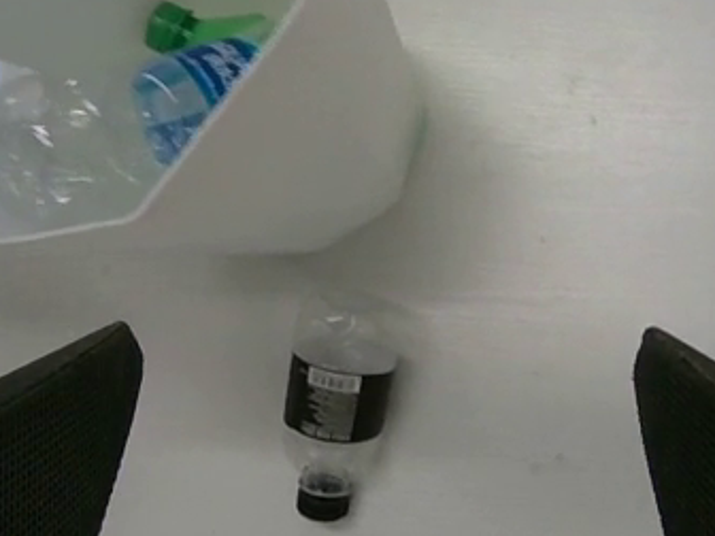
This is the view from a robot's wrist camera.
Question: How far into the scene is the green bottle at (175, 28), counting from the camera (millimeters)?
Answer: It's about 481 mm away.

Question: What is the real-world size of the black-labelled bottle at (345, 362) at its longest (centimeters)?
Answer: around 13.8 cm

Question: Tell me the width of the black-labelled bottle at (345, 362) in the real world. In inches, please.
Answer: Somewhere near 2.2 in.

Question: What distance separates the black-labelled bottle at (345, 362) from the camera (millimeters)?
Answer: Looks like 467 mm.

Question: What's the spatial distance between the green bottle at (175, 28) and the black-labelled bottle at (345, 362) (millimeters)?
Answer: About 216 mm.

